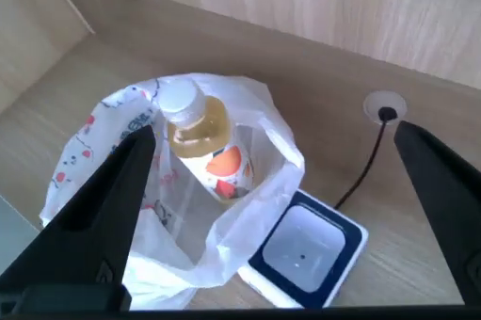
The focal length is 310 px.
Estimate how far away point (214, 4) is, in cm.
58.3
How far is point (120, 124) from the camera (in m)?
0.45
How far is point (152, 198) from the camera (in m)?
0.41
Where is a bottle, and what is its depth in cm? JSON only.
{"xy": [205, 144], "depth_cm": 28.4}
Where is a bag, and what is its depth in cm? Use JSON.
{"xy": [199, 239], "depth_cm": 37.7}
